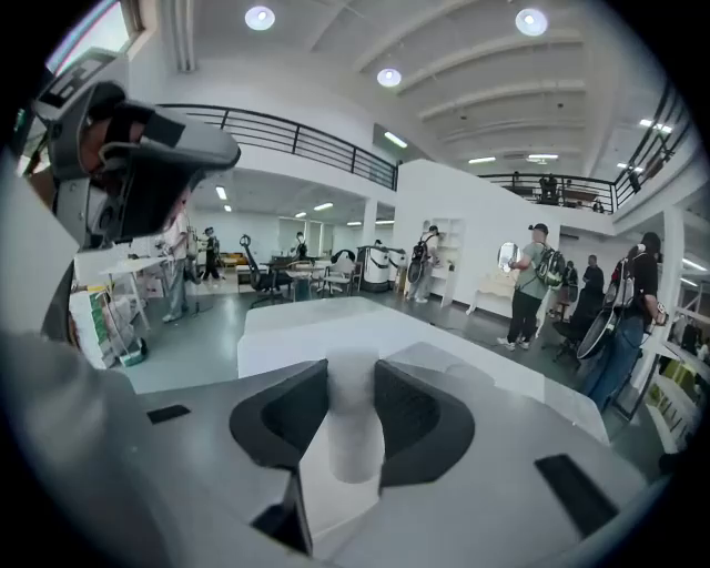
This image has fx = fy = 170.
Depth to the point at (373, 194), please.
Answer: 3.93 meters
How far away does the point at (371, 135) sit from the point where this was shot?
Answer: 3.69 meters
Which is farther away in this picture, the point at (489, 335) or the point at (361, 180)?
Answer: the point at (361, 180)
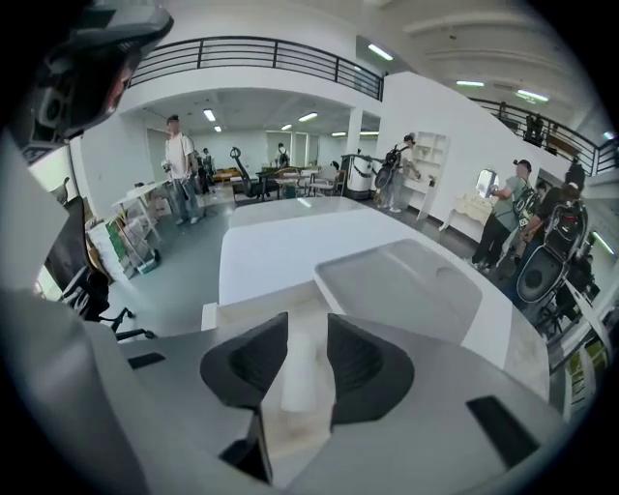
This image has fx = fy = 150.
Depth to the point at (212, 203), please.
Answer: 2.80 meters
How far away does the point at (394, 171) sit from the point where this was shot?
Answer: 2.61 meters
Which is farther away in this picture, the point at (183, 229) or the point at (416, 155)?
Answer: the point at (416, 155)
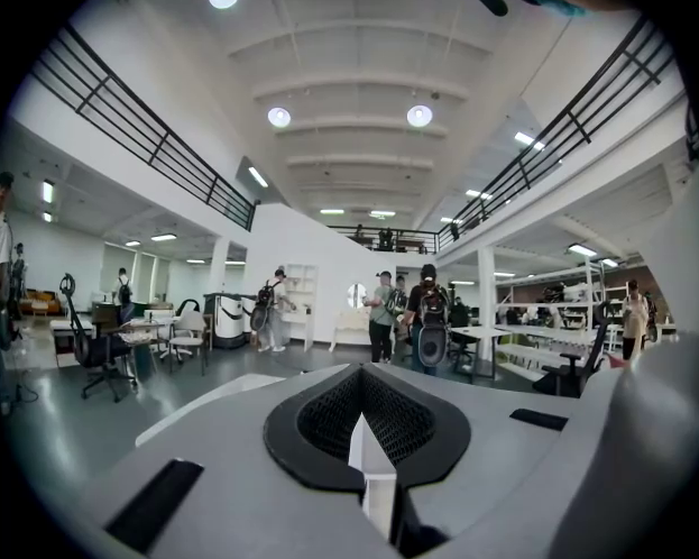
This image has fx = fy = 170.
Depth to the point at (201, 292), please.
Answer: 5.77 meters
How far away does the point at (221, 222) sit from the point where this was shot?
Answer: 3.09 meters
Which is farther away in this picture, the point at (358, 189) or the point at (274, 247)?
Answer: the point at (358, 189)
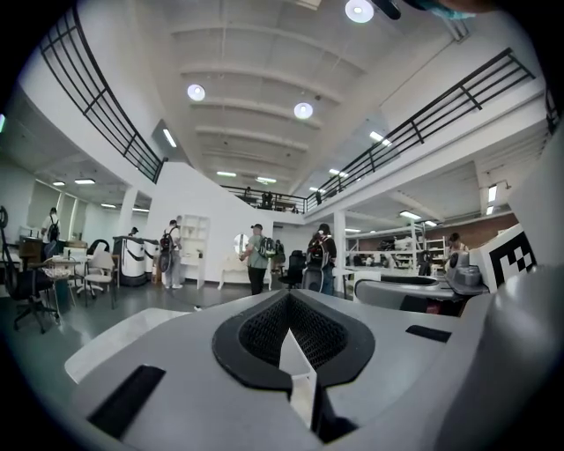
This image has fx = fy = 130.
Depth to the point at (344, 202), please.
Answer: 3.51 meters
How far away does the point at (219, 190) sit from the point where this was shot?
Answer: 3.56 meters
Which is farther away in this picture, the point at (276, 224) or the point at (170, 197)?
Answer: the point at (276, 224)
